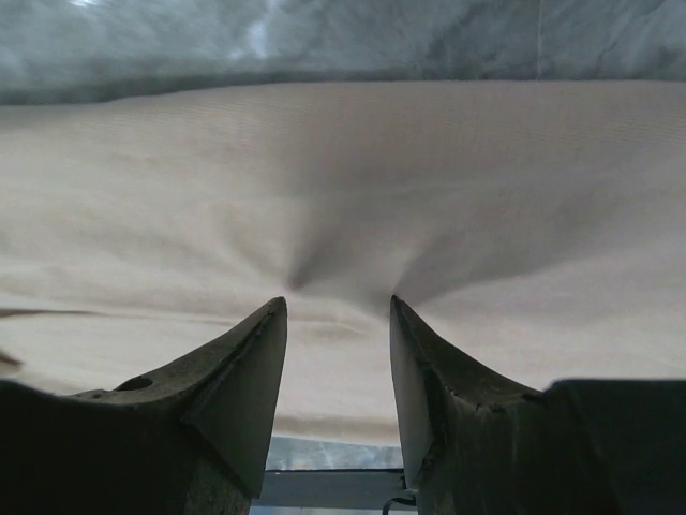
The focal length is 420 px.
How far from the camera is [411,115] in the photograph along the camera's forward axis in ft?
0.335

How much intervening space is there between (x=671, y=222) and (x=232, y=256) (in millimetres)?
134

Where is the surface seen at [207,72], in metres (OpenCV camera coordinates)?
(-0.035, -0.045, 0.102)

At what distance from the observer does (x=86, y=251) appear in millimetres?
155

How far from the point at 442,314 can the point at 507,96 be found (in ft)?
0.285

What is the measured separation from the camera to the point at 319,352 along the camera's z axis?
191 mm

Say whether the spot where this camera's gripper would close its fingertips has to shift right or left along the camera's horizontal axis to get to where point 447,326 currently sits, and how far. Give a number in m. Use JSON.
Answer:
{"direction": "right", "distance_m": 0.043}

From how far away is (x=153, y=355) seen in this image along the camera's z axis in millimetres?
212

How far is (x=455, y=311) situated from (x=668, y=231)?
70 mm

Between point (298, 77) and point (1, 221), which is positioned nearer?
point (298, 77)

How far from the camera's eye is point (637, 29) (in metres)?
0.084

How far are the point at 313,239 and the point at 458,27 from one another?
74 mm

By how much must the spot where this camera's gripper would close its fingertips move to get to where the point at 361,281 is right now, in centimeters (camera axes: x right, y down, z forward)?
(0.9, -0.9, 0.2)

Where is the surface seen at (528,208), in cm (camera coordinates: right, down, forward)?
(5.0, -1.3, 11.8)

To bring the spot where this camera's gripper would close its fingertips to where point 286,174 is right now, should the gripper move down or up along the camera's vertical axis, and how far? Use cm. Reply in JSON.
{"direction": "up", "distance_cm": 4.1}

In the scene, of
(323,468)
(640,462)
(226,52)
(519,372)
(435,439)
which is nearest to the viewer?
(640,462)

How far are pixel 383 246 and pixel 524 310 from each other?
60mm

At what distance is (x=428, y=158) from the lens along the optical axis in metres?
0.110

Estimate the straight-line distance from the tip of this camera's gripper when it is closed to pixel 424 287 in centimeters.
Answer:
3.2

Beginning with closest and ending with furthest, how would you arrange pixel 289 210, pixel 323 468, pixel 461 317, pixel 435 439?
pixel 435 439, pixel 289 210, pixel 461 317, pixel 323 468

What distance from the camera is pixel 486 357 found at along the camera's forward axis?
7.04 inches

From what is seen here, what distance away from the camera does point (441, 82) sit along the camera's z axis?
0.315 feet

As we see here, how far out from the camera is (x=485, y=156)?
0.107 m

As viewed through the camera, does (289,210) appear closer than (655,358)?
Yes

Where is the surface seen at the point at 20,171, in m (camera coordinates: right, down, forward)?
(-0.103, -0.026, 0.130)

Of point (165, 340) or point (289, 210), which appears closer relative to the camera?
point (289, 210)

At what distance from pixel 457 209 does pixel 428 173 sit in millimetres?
16
